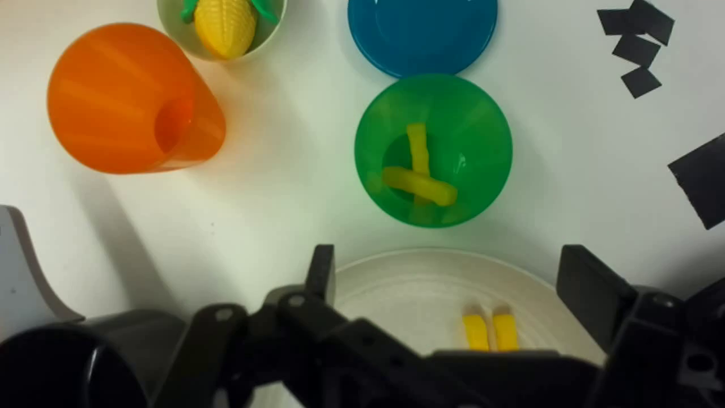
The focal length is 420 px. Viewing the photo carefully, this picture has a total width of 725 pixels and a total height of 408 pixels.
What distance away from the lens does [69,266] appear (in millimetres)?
284

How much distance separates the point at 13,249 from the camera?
0.217m

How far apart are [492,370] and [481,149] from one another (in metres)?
0.155

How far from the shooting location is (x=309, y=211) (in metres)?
0.280

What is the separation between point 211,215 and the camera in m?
0.282

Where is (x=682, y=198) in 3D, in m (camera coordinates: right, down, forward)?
(0.207, -0.004, 0.271)

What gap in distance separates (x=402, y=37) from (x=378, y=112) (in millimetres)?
90

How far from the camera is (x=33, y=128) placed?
0.943ft

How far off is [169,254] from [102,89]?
0.111m

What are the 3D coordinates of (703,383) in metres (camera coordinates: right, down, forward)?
(0.093, 0.049, 0.115)

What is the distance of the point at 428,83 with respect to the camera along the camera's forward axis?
207 mm

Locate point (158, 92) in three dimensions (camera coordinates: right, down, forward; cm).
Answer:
(-13.3, -7.2, 26.9)

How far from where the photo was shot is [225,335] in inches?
3.93

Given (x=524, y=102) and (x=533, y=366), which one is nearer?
(x=533, y=366)

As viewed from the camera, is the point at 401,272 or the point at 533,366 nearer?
the point at 533,366

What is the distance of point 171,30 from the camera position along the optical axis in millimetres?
241

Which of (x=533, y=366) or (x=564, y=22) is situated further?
(x=564, y=22)

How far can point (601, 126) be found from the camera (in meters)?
0.274

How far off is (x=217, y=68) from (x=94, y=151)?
100 millimetres

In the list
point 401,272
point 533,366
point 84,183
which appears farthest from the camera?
point 84,183

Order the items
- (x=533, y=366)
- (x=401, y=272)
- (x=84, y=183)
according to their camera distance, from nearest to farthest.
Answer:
1. (x=533, y=366)
2. (x=401, y=272)
3. (x=84, y=183)

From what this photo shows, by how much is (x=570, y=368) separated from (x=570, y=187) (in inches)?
8.20

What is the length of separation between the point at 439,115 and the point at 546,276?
5.09 inches
